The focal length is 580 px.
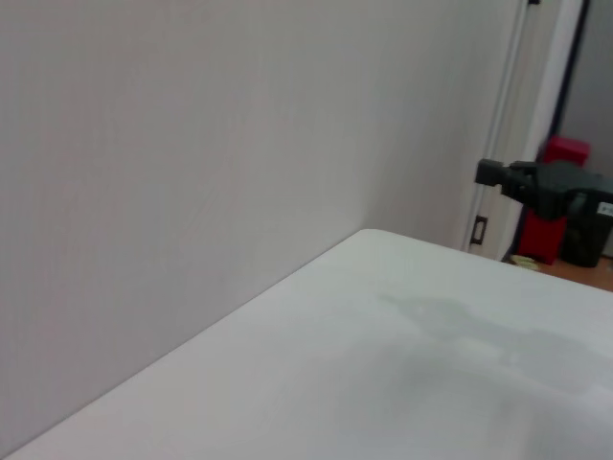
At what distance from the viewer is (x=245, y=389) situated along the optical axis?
1.424 feet

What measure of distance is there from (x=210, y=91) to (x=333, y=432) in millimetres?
256

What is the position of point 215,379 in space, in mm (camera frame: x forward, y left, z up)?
(443, 64, -111)

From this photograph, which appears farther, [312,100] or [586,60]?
[586,60]

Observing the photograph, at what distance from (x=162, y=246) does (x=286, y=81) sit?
18.9 centimetres

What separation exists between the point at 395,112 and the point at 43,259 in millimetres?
553

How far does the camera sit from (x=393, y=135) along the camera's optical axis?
804mm

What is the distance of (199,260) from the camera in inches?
18.56

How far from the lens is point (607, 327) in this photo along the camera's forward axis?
60.6 centimetres

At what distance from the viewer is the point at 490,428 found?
1.398 feet

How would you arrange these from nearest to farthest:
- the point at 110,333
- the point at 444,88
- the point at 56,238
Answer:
the point at 56,238 < the point at 110,333 < the point at 444,88

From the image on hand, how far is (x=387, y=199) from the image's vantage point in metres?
0.86

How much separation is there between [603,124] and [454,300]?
2.52m

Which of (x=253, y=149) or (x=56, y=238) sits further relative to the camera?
(x=253, y=149)

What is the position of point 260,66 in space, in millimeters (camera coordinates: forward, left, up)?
(470, 32, 133)

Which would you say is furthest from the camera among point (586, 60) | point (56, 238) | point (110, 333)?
point (586, 60)

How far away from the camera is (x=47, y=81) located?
0.30 m

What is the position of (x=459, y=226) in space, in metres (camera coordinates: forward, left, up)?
(1.400, -0.380, 0.014)

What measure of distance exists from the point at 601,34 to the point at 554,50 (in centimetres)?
71.0

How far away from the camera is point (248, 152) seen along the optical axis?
0.49m

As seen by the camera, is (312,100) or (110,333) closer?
(110,333)

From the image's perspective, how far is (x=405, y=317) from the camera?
57.0cm

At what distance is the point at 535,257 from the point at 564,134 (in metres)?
0.66
